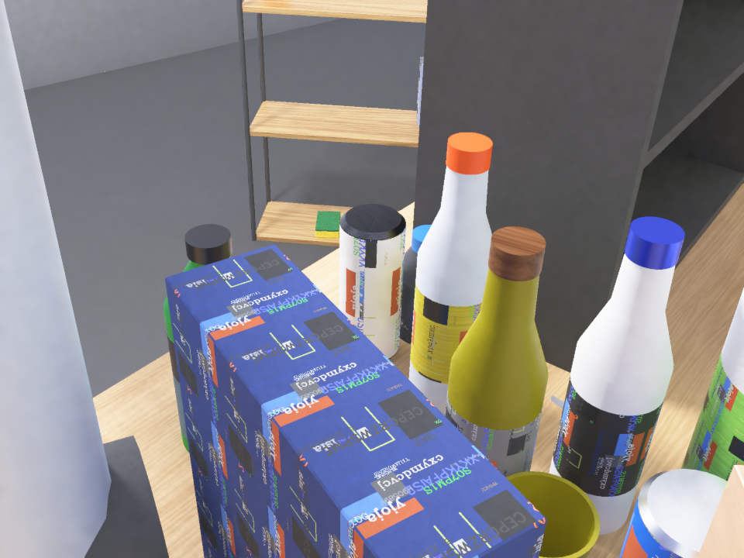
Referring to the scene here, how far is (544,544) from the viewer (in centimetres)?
54.5

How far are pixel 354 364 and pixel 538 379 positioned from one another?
0.198 meters

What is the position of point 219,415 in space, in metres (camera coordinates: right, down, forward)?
(-0.067, 0.060, 0.365)

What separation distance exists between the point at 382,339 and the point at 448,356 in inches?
3.56

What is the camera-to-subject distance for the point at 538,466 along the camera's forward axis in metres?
0.632

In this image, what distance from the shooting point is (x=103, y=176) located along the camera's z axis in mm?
2291

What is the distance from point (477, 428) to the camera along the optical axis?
506mm

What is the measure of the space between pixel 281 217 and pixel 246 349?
180.1cm

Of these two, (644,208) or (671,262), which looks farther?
(644,208)

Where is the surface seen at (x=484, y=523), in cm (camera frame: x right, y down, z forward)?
(3.6, 7.8, 26.7)

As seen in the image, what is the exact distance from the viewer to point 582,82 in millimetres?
592

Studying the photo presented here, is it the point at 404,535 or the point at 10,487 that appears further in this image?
the point at 10,487

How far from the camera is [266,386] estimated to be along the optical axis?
31.7cm

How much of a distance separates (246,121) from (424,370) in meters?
1.324

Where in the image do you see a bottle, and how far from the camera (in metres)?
(452, 266), 0.588 metres

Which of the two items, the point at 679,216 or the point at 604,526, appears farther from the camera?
the point at 679,216

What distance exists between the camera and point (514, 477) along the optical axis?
1.710 feet

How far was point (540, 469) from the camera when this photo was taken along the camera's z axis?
63.0 centimetres
